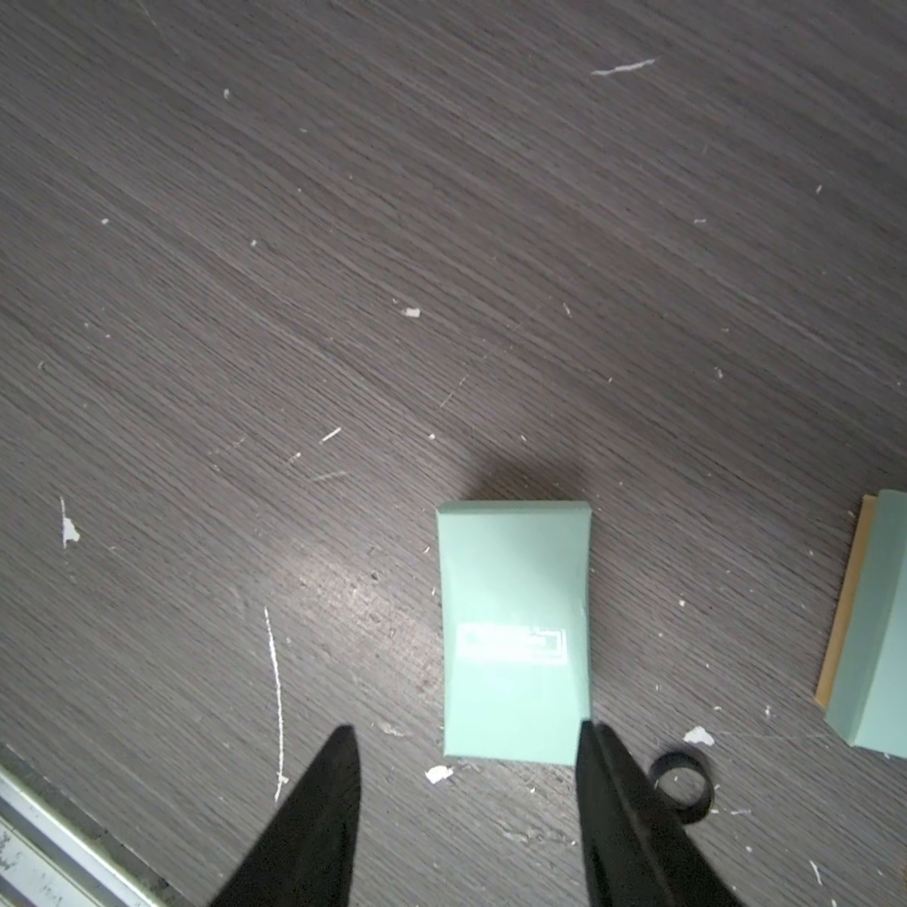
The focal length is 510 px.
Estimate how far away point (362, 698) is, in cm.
21.6
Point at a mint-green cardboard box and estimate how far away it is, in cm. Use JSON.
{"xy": [514, 546], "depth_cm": 16.8}
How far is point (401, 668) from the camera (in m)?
0.213
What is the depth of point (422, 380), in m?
0.208
